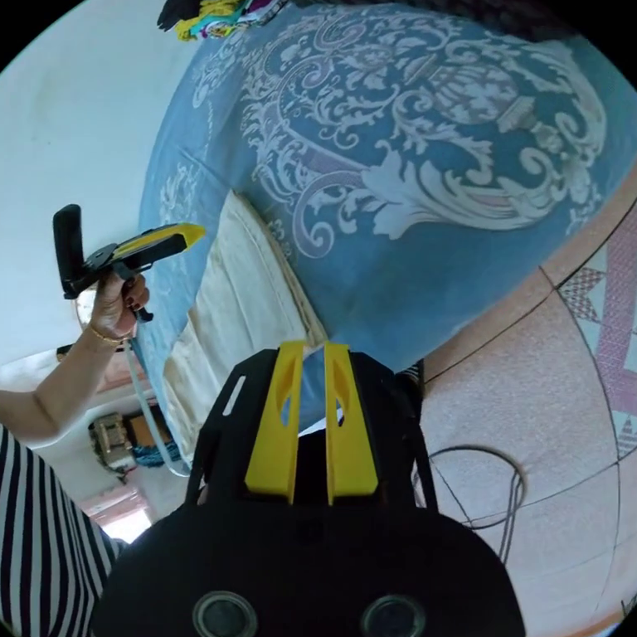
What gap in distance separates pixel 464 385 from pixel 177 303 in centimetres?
94.3

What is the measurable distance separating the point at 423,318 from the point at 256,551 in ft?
0.652

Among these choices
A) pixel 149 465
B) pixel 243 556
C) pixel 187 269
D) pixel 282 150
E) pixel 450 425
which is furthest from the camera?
pixel 149 465

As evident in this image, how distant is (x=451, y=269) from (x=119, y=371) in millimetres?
2506

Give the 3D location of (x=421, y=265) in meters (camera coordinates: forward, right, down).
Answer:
(0.179, 0.083, -0.045)

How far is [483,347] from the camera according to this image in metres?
0.639

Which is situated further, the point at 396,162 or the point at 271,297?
the point at 271,297

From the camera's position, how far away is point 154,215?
2.241ft

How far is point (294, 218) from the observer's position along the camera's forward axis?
267 millimetres

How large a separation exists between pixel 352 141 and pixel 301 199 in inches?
3.42

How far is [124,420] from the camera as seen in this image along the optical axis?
75.60 inches

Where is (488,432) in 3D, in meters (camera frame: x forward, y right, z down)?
(0.634, 0.612, 0.380)

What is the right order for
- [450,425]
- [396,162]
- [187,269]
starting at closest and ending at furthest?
1. [396,162]
2. [187,269]
3. [450,425]

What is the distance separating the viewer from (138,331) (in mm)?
1131

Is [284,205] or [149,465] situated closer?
[284,205]

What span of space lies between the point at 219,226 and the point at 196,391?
17.25 inches

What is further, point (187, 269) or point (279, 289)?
point (187, 269)

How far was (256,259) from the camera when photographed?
12.29 inches

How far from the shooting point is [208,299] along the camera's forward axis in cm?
44.0

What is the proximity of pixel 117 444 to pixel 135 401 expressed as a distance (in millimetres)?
512

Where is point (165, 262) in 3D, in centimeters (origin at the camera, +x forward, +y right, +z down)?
(62.6, -46.6, -18.5)

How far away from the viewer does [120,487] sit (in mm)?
1778

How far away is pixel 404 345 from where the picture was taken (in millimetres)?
213
